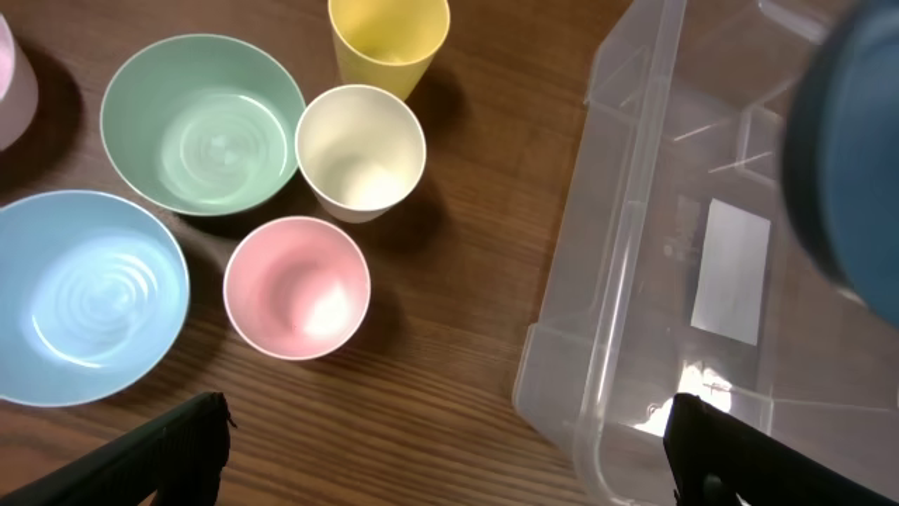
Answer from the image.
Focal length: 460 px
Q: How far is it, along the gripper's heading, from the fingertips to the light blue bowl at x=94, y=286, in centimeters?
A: roughly 18.2cm
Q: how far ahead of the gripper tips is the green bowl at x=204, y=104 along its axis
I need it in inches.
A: roughly 10.6in
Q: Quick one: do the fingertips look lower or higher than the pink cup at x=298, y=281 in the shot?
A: lower
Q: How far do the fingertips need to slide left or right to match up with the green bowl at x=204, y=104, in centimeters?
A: left: 17.7cm
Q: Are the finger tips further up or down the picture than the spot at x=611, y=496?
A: up
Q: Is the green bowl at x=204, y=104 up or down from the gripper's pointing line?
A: up
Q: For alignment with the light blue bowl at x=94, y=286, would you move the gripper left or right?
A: left
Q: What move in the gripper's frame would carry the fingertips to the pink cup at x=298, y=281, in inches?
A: left: 4.2in, down: 3.4in, forward: 8.1in
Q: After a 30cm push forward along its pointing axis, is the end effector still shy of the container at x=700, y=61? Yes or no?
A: yes
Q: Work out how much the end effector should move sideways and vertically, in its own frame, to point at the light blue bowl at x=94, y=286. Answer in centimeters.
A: left: 23.0cm, down: 7.5cm
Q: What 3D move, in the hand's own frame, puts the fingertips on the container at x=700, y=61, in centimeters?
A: right: 22.5cm, up: 4.9cm, forward: 37.4cm
